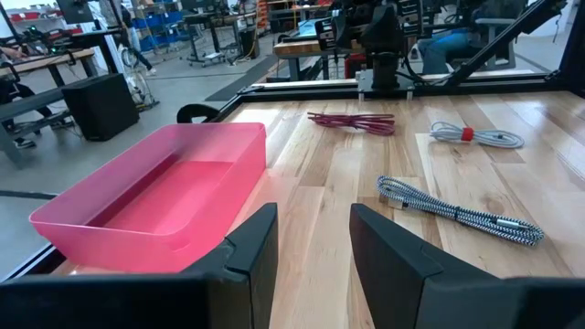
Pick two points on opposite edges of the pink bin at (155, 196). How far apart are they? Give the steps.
Actual size: about 27.5 cm
Edge pixels: (73, 264), (265, 136)
Size in pixels = sqrt((265 - 73)^2 + (264 - 136)^2) = 231 px
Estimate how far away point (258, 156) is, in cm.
42.6
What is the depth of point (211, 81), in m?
4.336
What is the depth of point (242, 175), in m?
0.372
